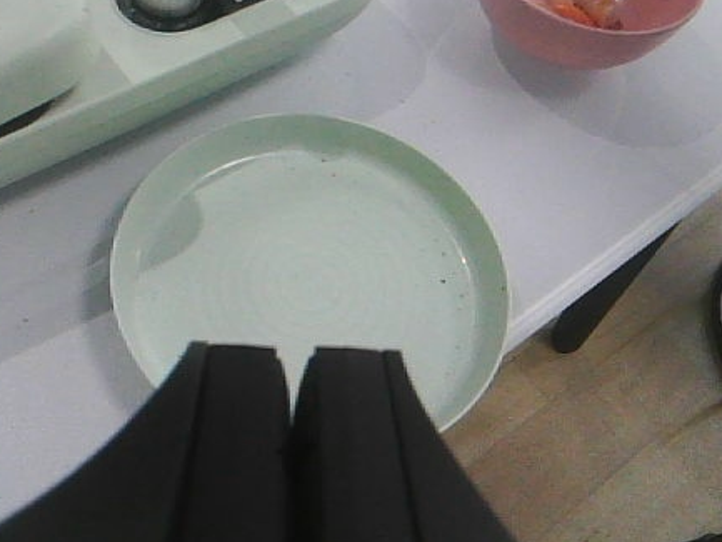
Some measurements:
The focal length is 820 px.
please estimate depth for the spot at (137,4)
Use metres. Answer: 0.386 metres.
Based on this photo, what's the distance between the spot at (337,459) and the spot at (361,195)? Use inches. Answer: 13.4 inches.
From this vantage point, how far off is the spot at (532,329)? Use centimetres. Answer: 41.5 centimetres.
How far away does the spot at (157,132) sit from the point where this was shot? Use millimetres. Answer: 426 millimetres.
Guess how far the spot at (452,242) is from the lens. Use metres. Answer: 0.418 metres.
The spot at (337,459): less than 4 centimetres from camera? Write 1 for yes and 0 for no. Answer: 0
